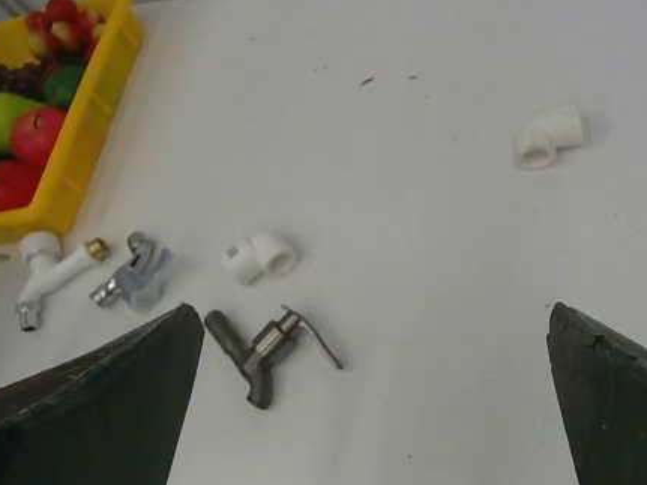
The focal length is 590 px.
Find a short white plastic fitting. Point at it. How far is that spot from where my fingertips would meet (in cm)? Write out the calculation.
Where the fingertips would meet: at (373, 322), depth ≈ 14.9 cm
Short white plastic fitting: at (554, 131), depth ≈ 49.5 cm
Forward = object depth - fingertip depth = 49.5 - 14.9 = 34.6 cm
Right of the fingertips ≈ 14.4 cm
Down from the fingertips ≈ -11.3 cm
Straight-line distance = √(forward² + right² + down²) = √(34.6² + 14.4² + (-11.3)²) = 39.1 cm
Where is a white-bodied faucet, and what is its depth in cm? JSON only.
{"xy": [39, 248], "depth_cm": 62.5}
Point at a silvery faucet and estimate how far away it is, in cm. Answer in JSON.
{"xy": [140, 278], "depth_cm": 56.7}
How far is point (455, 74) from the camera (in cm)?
60.7
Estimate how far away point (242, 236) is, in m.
0.585
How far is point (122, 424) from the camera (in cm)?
10.5
